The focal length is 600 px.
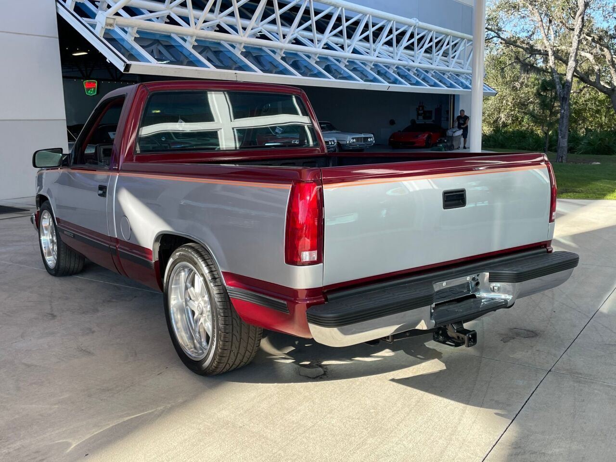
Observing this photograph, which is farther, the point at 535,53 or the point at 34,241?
the point at 535,53

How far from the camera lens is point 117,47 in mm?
13891

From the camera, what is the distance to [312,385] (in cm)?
383

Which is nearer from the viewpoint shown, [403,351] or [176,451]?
[176,451]

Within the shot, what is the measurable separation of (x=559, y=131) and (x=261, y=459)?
2282 centimetres

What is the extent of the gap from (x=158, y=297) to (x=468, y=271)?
329cm

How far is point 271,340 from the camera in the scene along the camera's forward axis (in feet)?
15.2

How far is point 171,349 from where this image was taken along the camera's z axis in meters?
4.52

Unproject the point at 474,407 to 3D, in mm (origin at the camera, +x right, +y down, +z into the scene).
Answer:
(963, 1024, 3490)

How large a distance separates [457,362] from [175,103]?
2890mm

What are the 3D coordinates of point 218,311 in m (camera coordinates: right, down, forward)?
(-0.54, 0.48, 3.63)

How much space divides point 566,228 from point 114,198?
674 cm

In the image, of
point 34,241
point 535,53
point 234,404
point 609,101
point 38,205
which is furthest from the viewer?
point 609,101

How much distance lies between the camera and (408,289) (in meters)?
3.33

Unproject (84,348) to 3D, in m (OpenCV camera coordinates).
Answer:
(-1.67, 0.88, 4.52)

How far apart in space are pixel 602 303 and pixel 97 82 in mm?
32961

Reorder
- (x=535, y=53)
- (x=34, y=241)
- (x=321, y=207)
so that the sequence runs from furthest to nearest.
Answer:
(x=535, y=53) > (x=34, y=241) > (x=321, y=207)

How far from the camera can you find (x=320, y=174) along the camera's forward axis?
120 inches

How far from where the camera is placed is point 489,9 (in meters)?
25.4

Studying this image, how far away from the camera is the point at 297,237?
9.96ft

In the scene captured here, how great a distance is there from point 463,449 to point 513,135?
33533 millimetres

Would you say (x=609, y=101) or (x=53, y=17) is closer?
(x=53, y=17)

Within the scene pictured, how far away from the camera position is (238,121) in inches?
201
